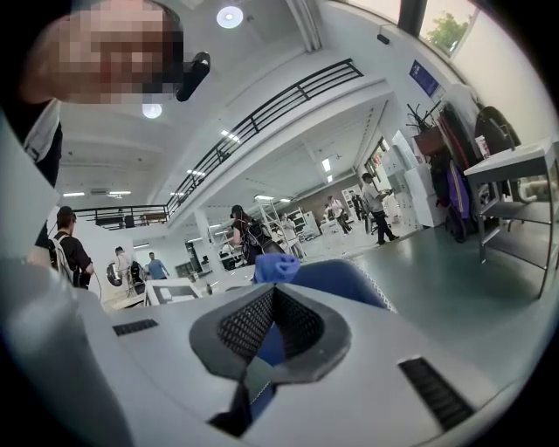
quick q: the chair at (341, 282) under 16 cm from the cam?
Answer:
no
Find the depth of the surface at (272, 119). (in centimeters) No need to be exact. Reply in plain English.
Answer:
The distance between the lens and the surface at (272, 119) is 261 cm.
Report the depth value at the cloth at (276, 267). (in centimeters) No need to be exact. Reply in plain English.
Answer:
The cloth at (276, 267) appears at a camera distance of 20 cm.
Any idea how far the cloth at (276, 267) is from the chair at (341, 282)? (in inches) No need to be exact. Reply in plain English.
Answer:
The vector from the cloth at (276, 267) to the chair at (341, 282) has a length of 6 in.
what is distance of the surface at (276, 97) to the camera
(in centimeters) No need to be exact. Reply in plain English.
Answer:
From the viewpoint of this photo, the surface at (276, 97) is 241 cm away.
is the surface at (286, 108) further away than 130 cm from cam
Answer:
yes
